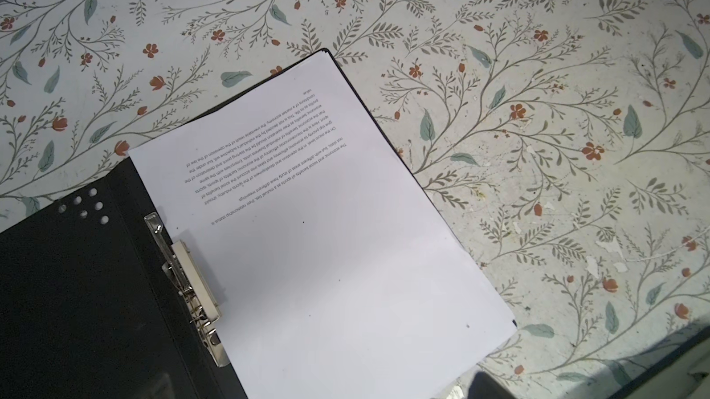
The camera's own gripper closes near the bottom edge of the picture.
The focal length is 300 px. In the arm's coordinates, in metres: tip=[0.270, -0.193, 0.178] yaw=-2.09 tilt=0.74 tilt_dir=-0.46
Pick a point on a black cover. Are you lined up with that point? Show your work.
Black cover: pixel (35, 336)
Where the gripper would land if lowered straight down: (325, 340)
Gap right in the image ~ -0.253 m
Gap up in the image ~ 0.003 m
Image right, in the arm's axes = (cos(yaw), sin(yaw)) = (cos(-2.09), sin(-2.09)) = (-0.496, -0.868)
Image up, in the arm's axes = (-sin(yaw), cos(yaw)) = (0.868, -0.496)
Move = gap right * image right + gap up * image up = -0.253 * (-0.496, -0.868) + 0.003 * (0.868, -0.496) = (0.128, 0.218) m
New position = tip + move = (0.270, -0.193) + (0.128, 0.218) = (0.398, 0.025) m
Distance to move = sqrt(0.128**2 + 0.218**2) = 0.253 m
Lined up (within 0.02 m)? 0.253 >= 0.02, so no
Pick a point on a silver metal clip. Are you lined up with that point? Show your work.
Silver metal clip: pixel (181, 270)
Where the gripper would land if lowered straight down: (325, 340)
Gap right in the image ~ -0.124 m
Gap up in the image ~ 0.054 m
Image right, in the arm's axes = (cos(yaw), sin(yaw)) = (cos(-2.09), sin(-2.09)) = (-0.496, -0.868)
Image up, in the arm's axes = (-sin(yaw), cos(yaw)) = (0.868, -0.496)
Move = gap right * image right + gap up * image up = -0.124 * (-0.496, -0.868) + 0.054 * (0.868, -0.496) = (0.108, 0.081) m
New position = tip + move = (0.270, -0.193) + (0.108, 0.081) = (0.378, -0.112) m
Distance to move = sqrt(0.108**2 + 0.081**2) = 0.135 m
Lined up (within 0.02 m)? 0.135 >= 0.02, so no
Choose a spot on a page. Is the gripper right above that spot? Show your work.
Page: pixel (361, 309)
Where the gripper would land if lowered straight down: (325, 340)
Gap right in the image ~ 0.031 m
Gap up in the image ~ 0.023 m
Image right, in the arm's axes = (cos(yaw), sin(yaw)) = (cos(-2.09), sin(-2.09)) = (-0.496, -0.868)
Image up, in the arm's axes = (-sin(yaw), cos(yaw)) = (0.868, -0.496)
Move = gap right * image right + gap up * image up = 0.031 * (-0.496, -0.868) + 0.023 * (0.868, -0.496) = (0.005, -0.038) m
New position = tip + move = (0.270, -0.193) + (0.005, -0.038) = (0.275, -0.231) m
Distance to move = sqrt(0.005**2 + (-0.038)**2) = 0.038 m
Lined up (within 0.02 m)? 0.038 >= 0.02, so no
